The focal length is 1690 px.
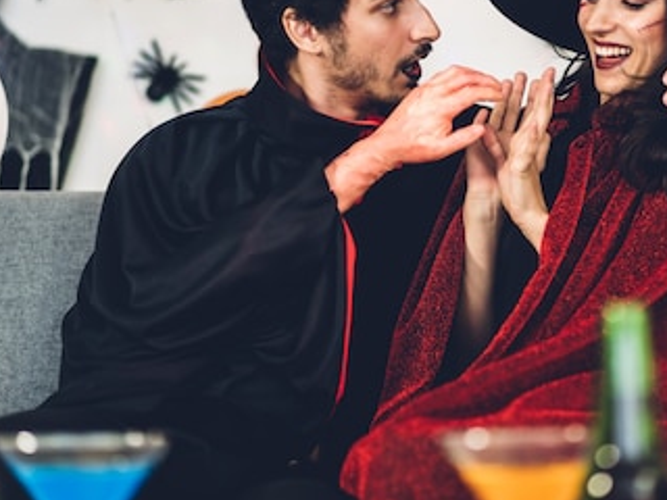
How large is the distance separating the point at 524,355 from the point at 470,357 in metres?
0.25

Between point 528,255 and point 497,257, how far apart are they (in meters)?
0.05

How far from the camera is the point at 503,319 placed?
2629mm

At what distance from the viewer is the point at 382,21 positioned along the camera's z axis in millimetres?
2871

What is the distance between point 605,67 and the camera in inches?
103

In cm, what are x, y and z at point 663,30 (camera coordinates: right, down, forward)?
(51, -34, 259)

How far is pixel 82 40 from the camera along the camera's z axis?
4813 millimetres

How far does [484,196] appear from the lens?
2.64 m

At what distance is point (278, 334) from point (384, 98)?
0.51 m

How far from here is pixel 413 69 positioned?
2.90 m

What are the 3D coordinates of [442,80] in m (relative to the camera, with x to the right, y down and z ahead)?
(0.17, -0.26, 2.59)

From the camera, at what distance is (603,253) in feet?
8.22

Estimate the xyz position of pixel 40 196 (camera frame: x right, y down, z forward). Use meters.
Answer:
(-0.51, -0.09, 2.98)

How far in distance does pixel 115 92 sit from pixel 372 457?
2.80 meters

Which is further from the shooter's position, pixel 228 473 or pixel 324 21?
pixel 324 21

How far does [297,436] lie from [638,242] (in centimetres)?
59

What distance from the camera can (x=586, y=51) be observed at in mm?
2911

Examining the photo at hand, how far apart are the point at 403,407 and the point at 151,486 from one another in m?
0.38

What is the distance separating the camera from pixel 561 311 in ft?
8.12
